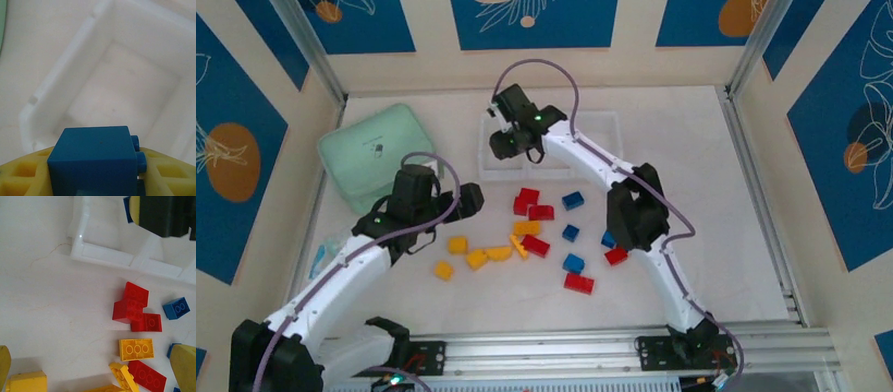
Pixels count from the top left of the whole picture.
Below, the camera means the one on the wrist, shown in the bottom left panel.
the yellow brick at pixel column 136, row 348 measured width - 3 centimeters
depth of the yellow brick at pixel column 136, row 348 - 26 centimeters
